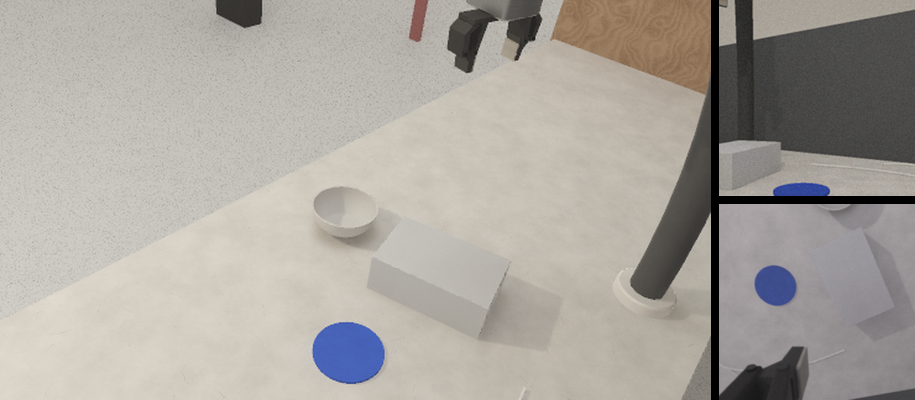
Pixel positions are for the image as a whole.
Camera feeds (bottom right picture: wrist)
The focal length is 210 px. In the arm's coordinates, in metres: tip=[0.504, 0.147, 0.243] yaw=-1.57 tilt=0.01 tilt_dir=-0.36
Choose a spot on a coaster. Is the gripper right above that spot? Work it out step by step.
Coaster: at (775, 285)
Going straight down, the gripper lands at: (852, 274)
Offset right in the image ~ -0.177 m
Offset up in the image ~ -0.037 m
Image right, in the arm's axes = (cos(yaw), sin(yaw)) = (cos(-1.57), sin(-1.57)) = (0.001, -1.000)
Image up, in the arm's axes = (-sin(yaw), cos(yaw)) = (1.000, 0.001)
Move = offset right * image right + offset up * image up = -0.177 * (0.001, -1.000) + (-0.037) * (1.000, 0.001) = (-0.037, 0.177) m
New position = tip + move = (0.504, 0.147) + (-0.037, 0.177) = (0.467, 0.324) m
Length of the move = sqrt((-0.037)**2 + 0.177**2) = 0.181 m
Lined up (within 0.02 m)? 0.181 >= 0.02, so no
